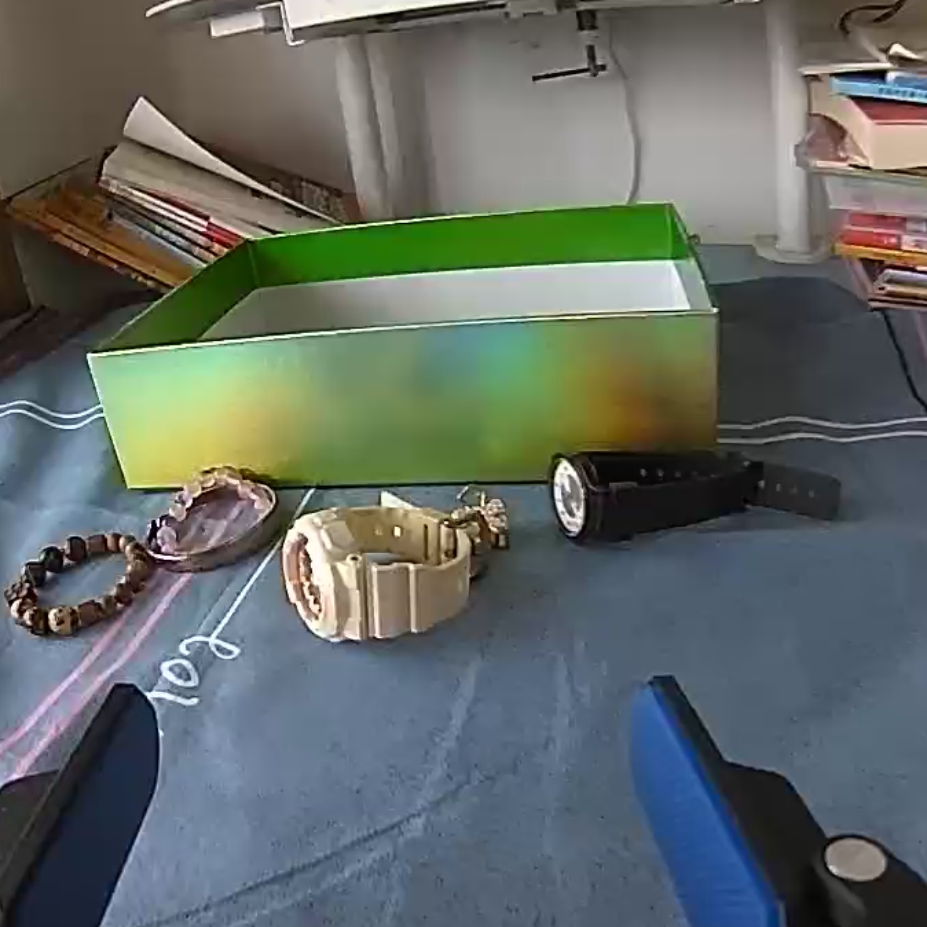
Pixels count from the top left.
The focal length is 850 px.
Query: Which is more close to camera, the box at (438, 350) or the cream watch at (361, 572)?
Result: the cream watch
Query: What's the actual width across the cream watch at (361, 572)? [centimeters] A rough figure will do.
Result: 8 centimeters
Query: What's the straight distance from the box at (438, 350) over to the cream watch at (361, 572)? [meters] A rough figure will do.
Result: 0.11 meters
